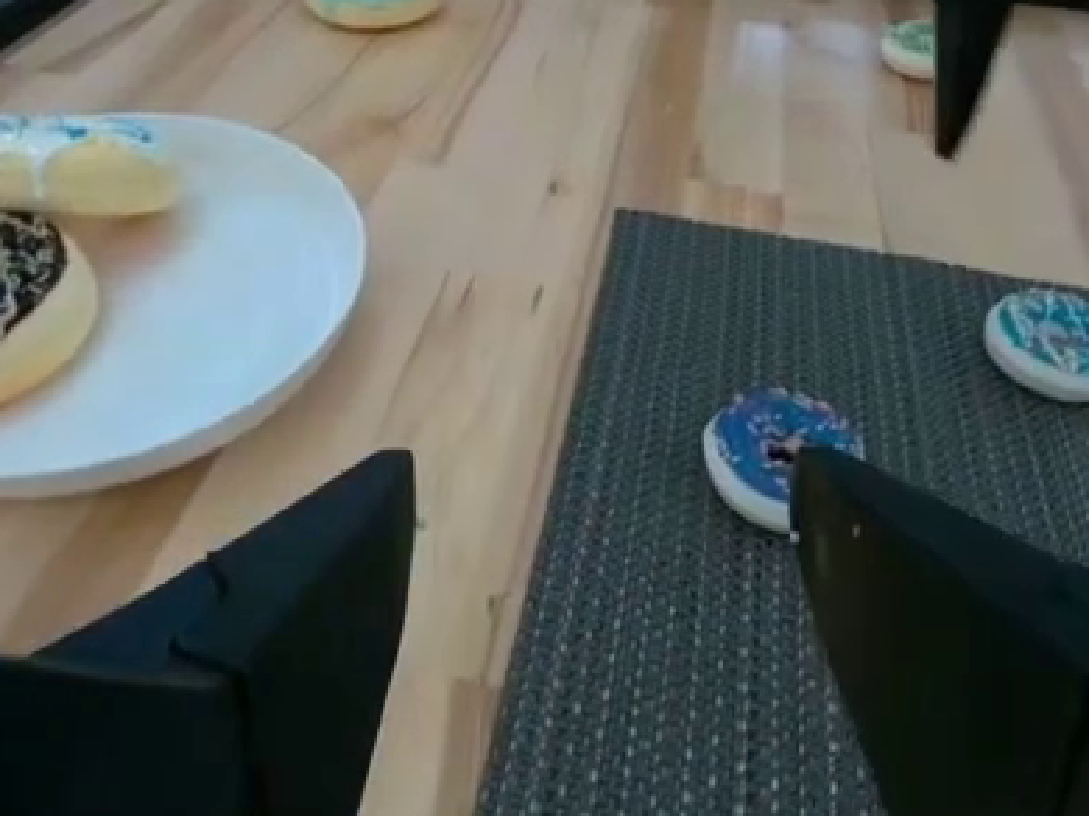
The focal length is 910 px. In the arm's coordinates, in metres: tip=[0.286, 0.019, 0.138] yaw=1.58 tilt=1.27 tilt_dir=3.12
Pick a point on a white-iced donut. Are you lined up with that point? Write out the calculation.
White-iced donut: pixel (57, 160)
Going straight down, the gripper lands: below the image
Gap right in the image ≈ -0.163 m
Gap up in the image ≈ 0.200 m
Image right, in the arm's axes = (cos(yaw), sin(yaw)) = (cos(1.58), sin(1.58)) = (-0.009, 1.000)
Image up, in the arm's axes = (-sin(yaw), cos(yaw)) = (-1.000, -0.009)
Move = gap right × image right + gap up × image up = -0.163 × (-0.009, 1.000) + 0.200 × (-1.000, -0.009) = (-0.199, -0.165) m
New position = tip + move = (0.286, 0.019) + (-0.199, -0.165) = (0.087, -0.146) m
Distance to move = √((-0.199)² + (-0.165)²) = 0.259 m
Lined up (within 0.02 m)? 0.259 ≥ 0.02, so no
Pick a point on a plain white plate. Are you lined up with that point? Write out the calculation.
Plain white plate: pixel (230, 328)
Going straight down, the gripper lands: below the image
Gap right in the image ≈ -0.105 m
Gap up in the image ≈ 0.179 m
Image right, in the arm's axes = (cos(yaw), sin(yaw)) = (cos(1.58), sin(1.58)) = (-0.009, 1.000)
Image up, in the arm's axes = (-sin(yaw), cos(yaw)) = (-1.000, -0.009)
Move = gap right × image right + gap up × image up = -0.105 × (-0.009, 1.000) + 0.179 × (-1.000, -0.009) = (-0.178, -0.107) m
New position = tip + move = (0.286, 0.019) + (-0.178, -0.107) = (0.108, -0.088) m
Distance to move = √((-0.178)² + (-0.107)²) = 0.208 m
Lined up (within 0.02 m)? 0.208 ≥ 0.02, so no
